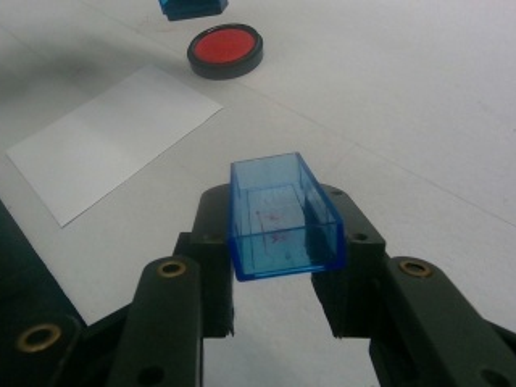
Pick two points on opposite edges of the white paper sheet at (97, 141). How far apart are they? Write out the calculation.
True size ≈ 14.6 cm
Edges: (33, 189), (179, 82)
Size in pixels = √((179 - 33)² + (189 - 82)²) = 181 px
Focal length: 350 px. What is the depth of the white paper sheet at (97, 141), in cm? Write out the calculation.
Depth = focal length × true size / size in pixels = 350 × 14.6 / 181 = 28.2 cm
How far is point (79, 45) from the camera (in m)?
0.371
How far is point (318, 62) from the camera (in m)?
0.302
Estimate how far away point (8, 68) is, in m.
0.362
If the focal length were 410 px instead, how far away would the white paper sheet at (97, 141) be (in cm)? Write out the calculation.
Depth = focal length × true size / size in pixels = 410 × 14.6 / 181 = 33.1 cm
